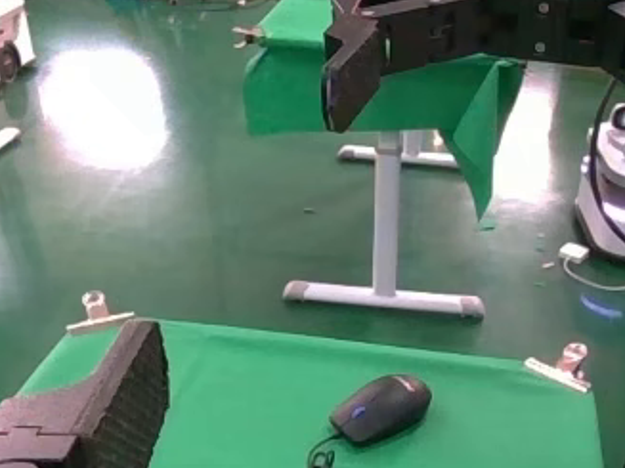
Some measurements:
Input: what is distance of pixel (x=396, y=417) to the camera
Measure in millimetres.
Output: It's 804 millimetres away.
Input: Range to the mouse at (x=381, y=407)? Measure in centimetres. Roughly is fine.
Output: The depth is 81 centimetres.
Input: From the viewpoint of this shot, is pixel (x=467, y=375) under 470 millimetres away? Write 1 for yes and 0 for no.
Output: 0
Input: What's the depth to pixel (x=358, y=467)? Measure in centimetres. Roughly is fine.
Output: Estimated at 77 centimetres.
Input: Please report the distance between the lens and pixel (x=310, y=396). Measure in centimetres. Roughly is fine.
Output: I'd say 86 centimetres.
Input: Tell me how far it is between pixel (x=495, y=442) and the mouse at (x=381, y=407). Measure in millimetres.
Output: 120 millimetres
